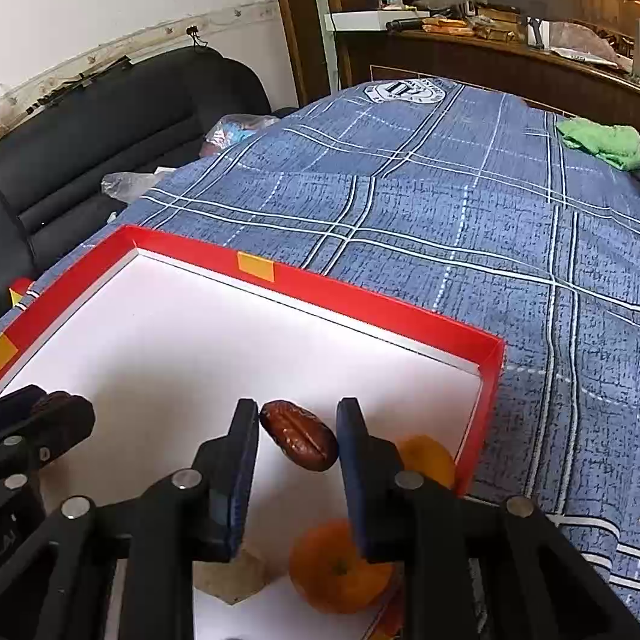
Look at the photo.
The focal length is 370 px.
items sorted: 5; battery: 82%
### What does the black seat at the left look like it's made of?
It looks like it's covered in black leather or a similar smooth, leather-like material.

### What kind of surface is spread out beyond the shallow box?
It is a surface covered with a blue cloth patterned with white and dark crossing lines.

### Planning a pinch grasp on the date at pixel (299, 442): how wide is it? In millimeters, please. Roughly is fine. Number only.
15

### From the camera's point of view, is the red tray at pixel (473, 355) or the date at pixel (299, 442) farther away?
red tray

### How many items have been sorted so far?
So far, 5 items have been sorted.

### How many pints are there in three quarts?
Six pints

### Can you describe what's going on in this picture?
A black two-fingered gripper is holding a shiny brown, oval item above a shallow box with a white inside and red rim. Orange fruits sit in the box near the gripper. Behind it are a blue patterned cloth, a black seat and a cluttered wooden surface.

